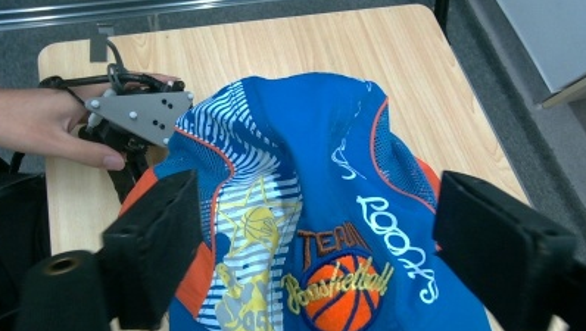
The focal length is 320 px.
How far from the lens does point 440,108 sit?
18.96 inches

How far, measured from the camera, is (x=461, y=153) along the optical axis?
1.509 ft

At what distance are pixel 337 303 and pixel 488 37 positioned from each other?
1.654 metres

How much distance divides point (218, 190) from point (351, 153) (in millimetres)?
68

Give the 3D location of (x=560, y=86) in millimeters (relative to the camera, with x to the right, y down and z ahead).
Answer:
(1030, -306, 1239)

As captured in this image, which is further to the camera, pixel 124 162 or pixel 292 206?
pixel 124 162

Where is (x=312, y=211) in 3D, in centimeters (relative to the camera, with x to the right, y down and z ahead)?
(0.7, 1.6, 11.2)

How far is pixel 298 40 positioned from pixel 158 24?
960 millimetres

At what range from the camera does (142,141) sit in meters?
0.300

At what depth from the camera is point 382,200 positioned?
144 millimetres

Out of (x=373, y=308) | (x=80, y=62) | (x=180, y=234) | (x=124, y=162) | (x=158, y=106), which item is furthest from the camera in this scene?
(x=80, y=62)

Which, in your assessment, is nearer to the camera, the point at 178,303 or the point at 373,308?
the point at 373,308

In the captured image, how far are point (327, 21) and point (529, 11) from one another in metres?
1.232

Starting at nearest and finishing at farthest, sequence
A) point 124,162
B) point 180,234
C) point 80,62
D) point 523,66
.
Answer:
point 180,234 < point 124,162 < point 80,62 < point 523,66

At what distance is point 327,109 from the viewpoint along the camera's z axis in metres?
0.134

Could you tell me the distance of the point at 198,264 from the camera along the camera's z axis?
5.77 inches

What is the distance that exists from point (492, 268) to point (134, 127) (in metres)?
0.261

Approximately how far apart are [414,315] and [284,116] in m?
0.095

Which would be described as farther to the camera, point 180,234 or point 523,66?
point 523,66

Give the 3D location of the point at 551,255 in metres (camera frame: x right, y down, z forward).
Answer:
(0.050, 0.017, 0.062)

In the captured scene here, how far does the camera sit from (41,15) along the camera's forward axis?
1.122 m

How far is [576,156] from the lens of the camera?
126.1 cm

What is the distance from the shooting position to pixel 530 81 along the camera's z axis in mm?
1325
